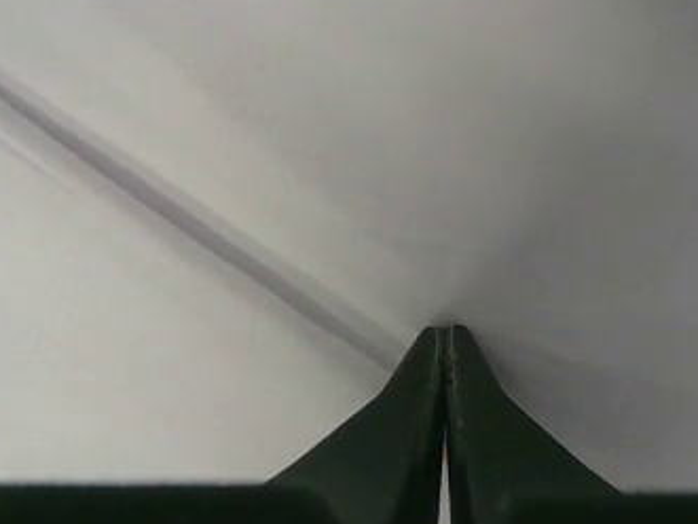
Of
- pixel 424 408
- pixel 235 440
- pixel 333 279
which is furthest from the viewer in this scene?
pixel 235 440

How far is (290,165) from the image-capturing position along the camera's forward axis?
0.481ft

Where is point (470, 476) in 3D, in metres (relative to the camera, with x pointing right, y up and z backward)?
(0.012, -0.021, -0.083)

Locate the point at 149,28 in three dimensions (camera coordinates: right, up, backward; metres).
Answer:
(-0.034, 0.040, -0.146)

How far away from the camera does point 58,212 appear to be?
0.569ft

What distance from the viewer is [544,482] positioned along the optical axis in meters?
0.079

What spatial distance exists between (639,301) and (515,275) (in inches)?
0.82

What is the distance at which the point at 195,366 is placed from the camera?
0.176m

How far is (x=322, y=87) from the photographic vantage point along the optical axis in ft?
0.451

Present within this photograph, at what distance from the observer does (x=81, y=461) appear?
204 millimetres

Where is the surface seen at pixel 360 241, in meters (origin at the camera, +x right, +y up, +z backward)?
(0.002, 0.004, -0.147)

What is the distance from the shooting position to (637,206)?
0.408 feet

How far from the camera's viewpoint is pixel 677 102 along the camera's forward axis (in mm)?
115

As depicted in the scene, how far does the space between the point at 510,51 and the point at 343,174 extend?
0.120 feet

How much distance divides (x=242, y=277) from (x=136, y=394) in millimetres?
44

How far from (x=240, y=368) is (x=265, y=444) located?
18mm

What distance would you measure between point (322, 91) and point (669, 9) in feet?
0.185

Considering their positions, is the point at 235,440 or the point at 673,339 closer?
the point at 673,339

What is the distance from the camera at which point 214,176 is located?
154 mm

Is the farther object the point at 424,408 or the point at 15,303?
the point at 15,303

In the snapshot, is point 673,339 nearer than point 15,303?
Yes

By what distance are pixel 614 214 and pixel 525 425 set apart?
0.045 m

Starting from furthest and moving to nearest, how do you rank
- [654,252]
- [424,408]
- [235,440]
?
1. [235,440]
2. [654,252]
3. [424,408]
